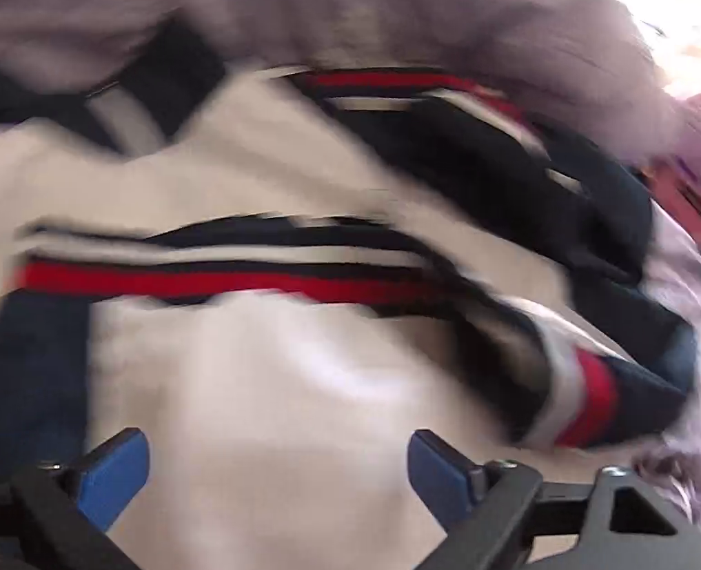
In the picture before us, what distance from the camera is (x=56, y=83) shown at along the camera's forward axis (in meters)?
0.314

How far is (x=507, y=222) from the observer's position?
0.353m

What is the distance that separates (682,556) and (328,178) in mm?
280

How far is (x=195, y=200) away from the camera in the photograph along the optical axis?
27.0 cm

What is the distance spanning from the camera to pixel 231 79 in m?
0.331

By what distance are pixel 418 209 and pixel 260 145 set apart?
0.108 m

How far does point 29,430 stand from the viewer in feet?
0.545

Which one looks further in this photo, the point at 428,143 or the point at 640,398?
the point at 428,143

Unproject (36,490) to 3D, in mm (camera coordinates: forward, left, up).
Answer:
(77, 58, -38)

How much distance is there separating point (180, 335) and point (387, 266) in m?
0.104

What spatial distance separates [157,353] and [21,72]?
26.1cm

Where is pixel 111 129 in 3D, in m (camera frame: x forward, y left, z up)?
(0.275, 0.140, 0.096)

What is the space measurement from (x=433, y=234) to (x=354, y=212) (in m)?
0.052

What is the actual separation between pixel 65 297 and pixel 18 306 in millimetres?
23

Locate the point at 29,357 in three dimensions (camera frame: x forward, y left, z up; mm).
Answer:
(183, 134, -29)

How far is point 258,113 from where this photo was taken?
318 mm

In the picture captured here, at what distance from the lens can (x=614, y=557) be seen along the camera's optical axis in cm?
6.2

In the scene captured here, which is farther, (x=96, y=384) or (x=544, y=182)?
(x=544, y=182)

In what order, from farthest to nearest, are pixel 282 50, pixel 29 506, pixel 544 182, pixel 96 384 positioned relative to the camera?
pixel 282 50 → pixel 544 182 → pixel 96 384 → pixel 29 506

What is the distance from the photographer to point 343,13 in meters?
0.402

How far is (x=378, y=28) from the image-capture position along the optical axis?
0.420m

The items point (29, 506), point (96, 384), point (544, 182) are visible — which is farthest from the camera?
point (544, 182)

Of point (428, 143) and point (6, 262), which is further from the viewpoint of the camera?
point (428, 143)
